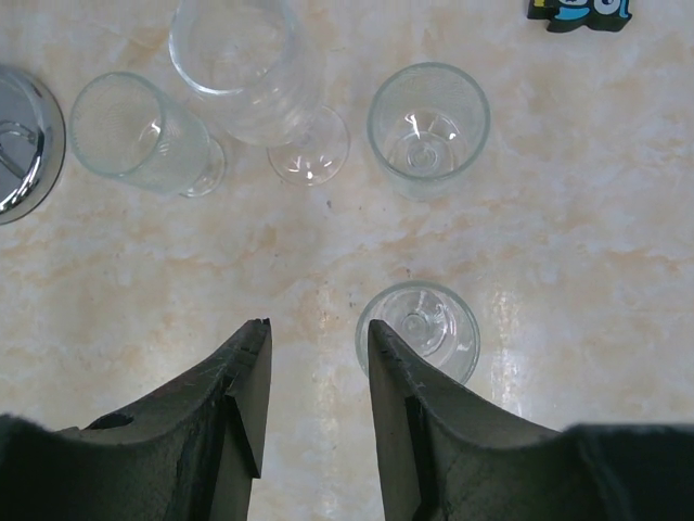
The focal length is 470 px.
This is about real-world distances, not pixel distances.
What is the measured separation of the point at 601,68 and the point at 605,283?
0.163 m

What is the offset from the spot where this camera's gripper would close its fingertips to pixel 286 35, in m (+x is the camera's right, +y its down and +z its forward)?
(-0.017, -0.122, 0.061)

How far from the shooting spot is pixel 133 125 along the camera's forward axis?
0.287 metres

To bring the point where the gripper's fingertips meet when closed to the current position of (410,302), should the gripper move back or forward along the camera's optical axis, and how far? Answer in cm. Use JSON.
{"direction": "forward", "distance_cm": 21.3}

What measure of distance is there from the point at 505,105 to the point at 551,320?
0.169m

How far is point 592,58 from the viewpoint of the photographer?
363mm

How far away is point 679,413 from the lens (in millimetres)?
345

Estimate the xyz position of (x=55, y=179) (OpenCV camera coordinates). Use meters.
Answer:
(-0.265, -0.074, 0.415)

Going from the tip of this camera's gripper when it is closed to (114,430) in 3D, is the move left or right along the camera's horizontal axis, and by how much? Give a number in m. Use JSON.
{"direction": "left", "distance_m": 0.023}

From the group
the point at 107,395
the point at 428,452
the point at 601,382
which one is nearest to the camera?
the point at 428,452

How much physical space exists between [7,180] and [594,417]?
52.4 centimetres

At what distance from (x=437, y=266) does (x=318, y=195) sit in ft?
0.365

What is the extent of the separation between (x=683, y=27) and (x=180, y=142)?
37.6cm

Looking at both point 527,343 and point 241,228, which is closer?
point 527,343

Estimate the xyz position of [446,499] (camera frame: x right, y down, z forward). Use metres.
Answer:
(0.012, 0.030, 0.058)

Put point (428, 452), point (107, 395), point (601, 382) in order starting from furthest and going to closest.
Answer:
point (107, 395) > point (601, 382) > point (428, 452)

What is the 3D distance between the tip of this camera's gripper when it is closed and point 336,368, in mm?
237

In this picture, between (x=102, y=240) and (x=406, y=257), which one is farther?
(x=102, y=240)

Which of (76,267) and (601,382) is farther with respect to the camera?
(76,267)

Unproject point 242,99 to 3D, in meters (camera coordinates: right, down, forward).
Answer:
(-0.048, -0.073, 0.212)

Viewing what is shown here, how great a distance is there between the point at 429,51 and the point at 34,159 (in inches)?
13.88

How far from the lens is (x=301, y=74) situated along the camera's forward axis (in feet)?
0.750

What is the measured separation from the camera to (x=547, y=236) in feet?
1.185

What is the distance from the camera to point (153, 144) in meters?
0.292

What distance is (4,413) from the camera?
0.411m

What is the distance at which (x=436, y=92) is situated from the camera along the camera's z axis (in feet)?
0.970

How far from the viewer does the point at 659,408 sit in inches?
13.63
